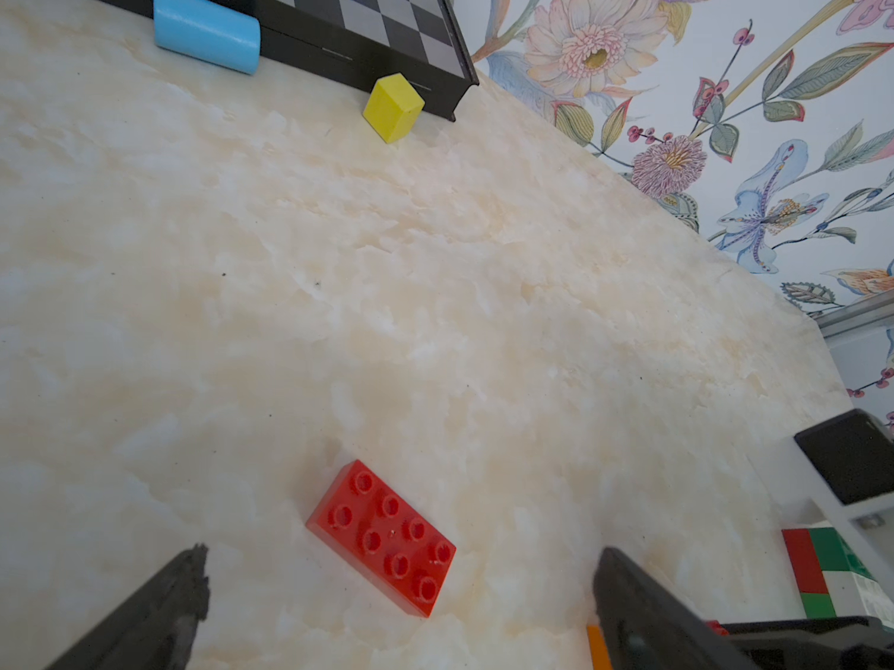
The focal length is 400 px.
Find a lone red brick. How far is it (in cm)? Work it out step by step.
Pixel: (383, 537)
Edges: (328, 489), (442, 587)
Size in the image = √((442 − 328)² + (587 − 489)²) = 150 px
Actual size ≈ 6.4 cm
Depth = focal length × actual size ÷ size in the image = 400 × 6.4 ÷ 150 = 17.1 cm
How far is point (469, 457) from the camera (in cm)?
23.7
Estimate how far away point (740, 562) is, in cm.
32.0
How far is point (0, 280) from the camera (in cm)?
16.2
